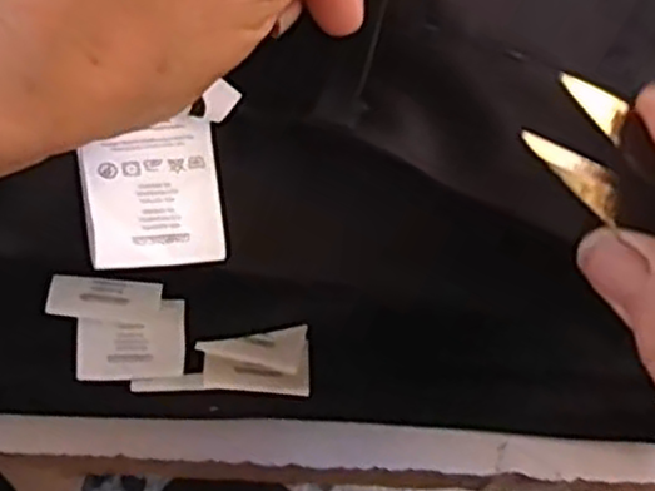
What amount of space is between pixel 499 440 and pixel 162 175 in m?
0.181

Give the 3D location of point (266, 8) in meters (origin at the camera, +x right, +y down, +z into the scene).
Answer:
(-0.013, -0.052, 0.200)

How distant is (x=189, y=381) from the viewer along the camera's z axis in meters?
0.301

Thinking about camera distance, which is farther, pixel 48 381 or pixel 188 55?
pixel 48 381

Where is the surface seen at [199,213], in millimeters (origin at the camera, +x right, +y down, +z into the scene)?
(-35, -9, 248)

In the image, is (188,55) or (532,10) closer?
(188,55)

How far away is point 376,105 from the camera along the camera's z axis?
0.781 feet

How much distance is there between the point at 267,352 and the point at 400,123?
0.106 meters

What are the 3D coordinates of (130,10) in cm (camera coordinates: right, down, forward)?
(-4.0, -4.8, 18.5)

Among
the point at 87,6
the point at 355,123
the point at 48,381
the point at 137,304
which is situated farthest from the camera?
the point at 48,381

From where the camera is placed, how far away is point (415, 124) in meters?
0.238

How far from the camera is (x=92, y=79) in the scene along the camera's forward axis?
18.8cm

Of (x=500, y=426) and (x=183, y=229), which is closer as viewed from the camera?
(x=183, y=229)

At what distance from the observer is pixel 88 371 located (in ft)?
0.987

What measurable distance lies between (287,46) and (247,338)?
110mm

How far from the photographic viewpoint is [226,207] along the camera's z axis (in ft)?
0.818

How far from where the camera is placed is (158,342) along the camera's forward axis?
29.8 cm

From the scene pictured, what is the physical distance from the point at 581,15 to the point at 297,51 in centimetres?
7.8

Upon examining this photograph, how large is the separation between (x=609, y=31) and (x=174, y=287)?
0.503 ft

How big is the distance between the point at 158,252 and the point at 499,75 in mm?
101

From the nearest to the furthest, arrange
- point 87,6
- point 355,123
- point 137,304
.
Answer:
point 87,6 → point 355,123 → point 137,304

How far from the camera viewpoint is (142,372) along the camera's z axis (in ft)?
0.985

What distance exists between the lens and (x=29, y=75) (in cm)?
18.6
